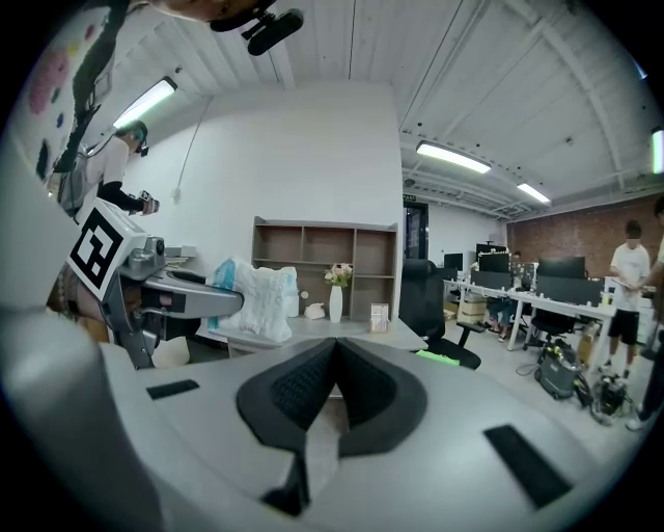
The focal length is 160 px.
Q1. camera to the surface at (436, 135) distance pls
(Unit: meters)
A1. About 1.656 m

Q2. camera to the surface at (198, 188) distance pls
(Unit: meters)
A2. About 0.988 m

Q3. camera to the surface at (377, 266) distance pls
(Unit: meters)
A3. About 1.024 m

Q4. camera to the surface at (284, 230) distance pls
(Unit: meters)
A4. About 1.002 m

